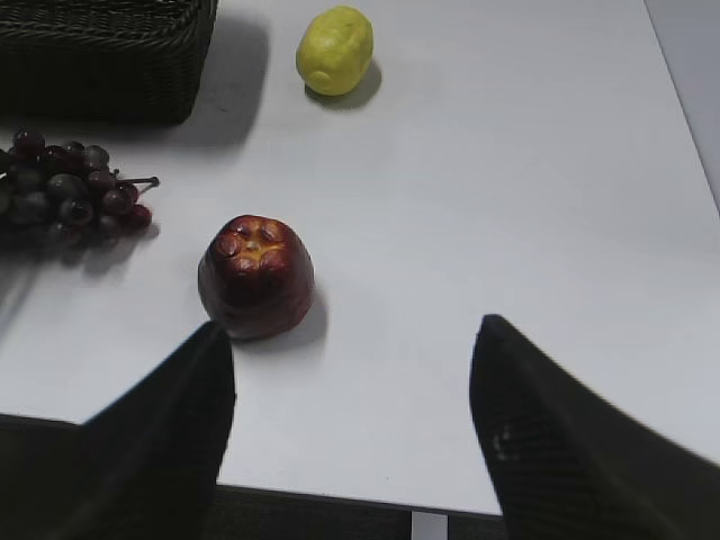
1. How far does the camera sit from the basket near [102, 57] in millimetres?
421mm
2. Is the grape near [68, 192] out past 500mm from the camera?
No
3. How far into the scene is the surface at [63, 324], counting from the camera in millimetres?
383mm
